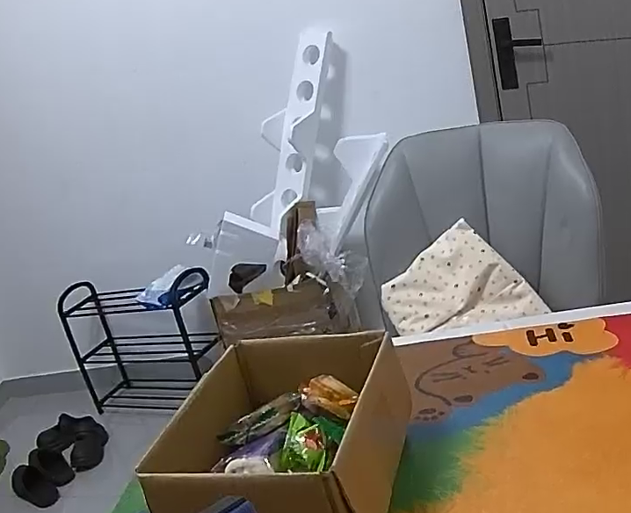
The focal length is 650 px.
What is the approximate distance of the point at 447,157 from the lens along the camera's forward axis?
1.336 metres

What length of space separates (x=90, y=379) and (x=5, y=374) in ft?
1.966

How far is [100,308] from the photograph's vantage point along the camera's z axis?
2.595 metres

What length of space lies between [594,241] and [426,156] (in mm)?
395

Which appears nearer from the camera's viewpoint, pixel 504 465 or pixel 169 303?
pixel 504 465

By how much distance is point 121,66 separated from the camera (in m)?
2.296

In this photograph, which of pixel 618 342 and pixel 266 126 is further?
pixel 266 126

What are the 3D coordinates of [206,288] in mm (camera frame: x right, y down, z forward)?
(-387, 105, 2297)

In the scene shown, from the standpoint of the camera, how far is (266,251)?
83.83 inches

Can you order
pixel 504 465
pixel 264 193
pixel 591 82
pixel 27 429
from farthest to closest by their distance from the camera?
pixel 27 429
pixel 264 193
pixel 591 82
pixel 504 465

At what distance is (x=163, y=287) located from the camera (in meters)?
2.193

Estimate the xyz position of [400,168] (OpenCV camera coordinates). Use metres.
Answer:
(0.171, -0.183, 1.346)

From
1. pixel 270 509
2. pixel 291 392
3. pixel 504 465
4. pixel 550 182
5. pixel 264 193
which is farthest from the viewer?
pixel 264 193

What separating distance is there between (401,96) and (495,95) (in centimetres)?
30.6

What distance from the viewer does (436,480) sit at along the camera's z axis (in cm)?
51.3

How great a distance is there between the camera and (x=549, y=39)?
76.65 inches

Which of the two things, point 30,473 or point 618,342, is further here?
point 30,473

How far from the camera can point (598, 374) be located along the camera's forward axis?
23.57 inches

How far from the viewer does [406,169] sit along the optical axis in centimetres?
134.6

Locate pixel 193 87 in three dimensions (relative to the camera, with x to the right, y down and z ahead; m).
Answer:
(-0.445, -0.598, 2.258)

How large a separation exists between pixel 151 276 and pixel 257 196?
55.2 centimetres

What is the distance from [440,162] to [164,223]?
1376 millimetres

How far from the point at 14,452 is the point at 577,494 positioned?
2542 millimetres
